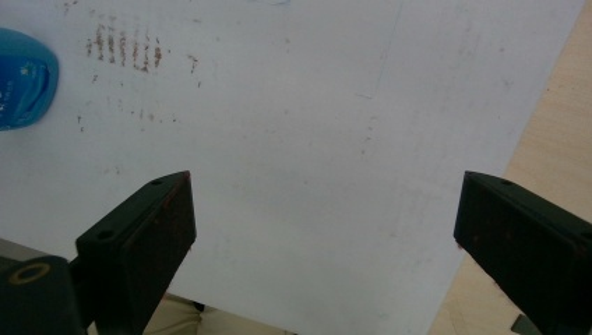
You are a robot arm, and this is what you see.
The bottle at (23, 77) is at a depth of 255 millimetres.
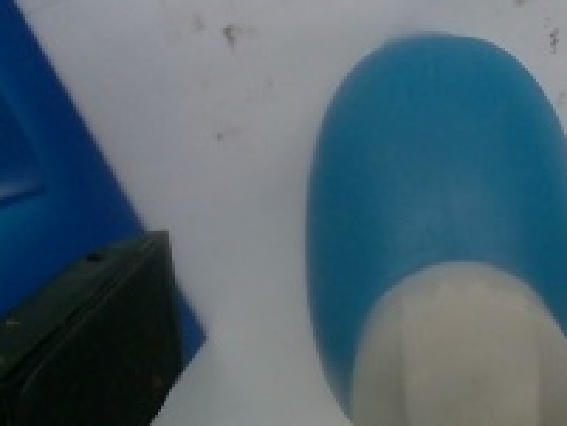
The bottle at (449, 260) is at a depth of 89 millimetres.
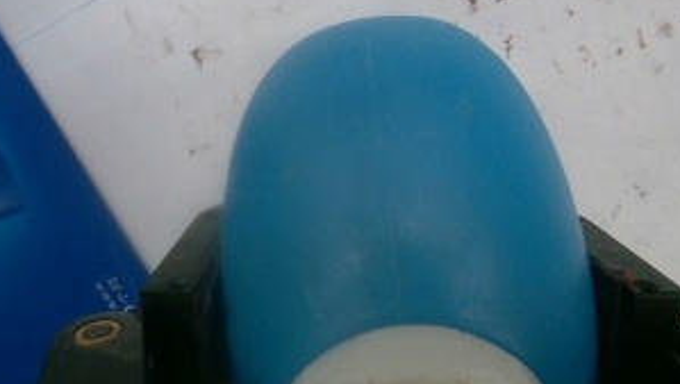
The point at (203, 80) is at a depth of 216 millimetres.
